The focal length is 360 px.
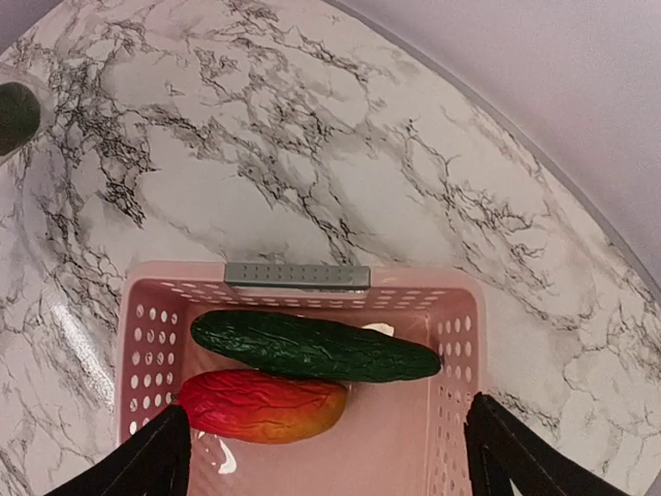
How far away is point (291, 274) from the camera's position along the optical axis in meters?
0.189

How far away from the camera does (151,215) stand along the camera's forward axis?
292 mm

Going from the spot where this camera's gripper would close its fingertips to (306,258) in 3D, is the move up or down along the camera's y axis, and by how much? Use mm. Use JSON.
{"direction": "up", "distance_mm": 41}

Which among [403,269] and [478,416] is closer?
[478,416]

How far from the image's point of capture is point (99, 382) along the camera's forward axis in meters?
0.250

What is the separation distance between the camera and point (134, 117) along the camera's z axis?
32.6cm

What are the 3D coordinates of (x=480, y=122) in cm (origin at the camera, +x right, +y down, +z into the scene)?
(15.6, -12.1, 31.4)

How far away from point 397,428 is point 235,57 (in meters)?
0.386

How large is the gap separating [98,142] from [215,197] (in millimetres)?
165

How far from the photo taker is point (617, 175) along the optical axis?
0.253m

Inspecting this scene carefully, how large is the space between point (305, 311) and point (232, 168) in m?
0.141

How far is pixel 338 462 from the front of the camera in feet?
0.755

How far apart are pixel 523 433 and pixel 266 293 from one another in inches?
6.75

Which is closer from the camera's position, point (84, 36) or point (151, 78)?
point (151, 78)

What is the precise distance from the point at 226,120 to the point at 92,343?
9.45 inches

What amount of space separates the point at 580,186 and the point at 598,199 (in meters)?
0.024

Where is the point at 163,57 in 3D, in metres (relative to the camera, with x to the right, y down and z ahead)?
(-0.186, -0.220, 0.351)

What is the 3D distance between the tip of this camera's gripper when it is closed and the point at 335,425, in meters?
0.165

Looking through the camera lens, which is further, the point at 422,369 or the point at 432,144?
the point at 432,144

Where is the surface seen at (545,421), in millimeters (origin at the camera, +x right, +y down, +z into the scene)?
(188, 148, 233)

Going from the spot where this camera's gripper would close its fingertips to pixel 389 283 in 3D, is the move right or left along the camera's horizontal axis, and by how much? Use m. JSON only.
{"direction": "right", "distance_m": 0.035}

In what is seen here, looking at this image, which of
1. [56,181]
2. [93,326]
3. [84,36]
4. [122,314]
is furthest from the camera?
[84,36]

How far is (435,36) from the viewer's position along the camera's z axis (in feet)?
1.069

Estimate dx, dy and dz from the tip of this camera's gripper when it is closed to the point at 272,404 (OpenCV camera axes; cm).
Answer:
(-3.2, 4.8, 11.2)

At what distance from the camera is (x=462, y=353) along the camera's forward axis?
19.6 centimetres

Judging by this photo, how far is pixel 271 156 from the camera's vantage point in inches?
12.00

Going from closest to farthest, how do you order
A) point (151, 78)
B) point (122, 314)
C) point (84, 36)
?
point (122, 314) < point (151, 78) < point (84, 36)
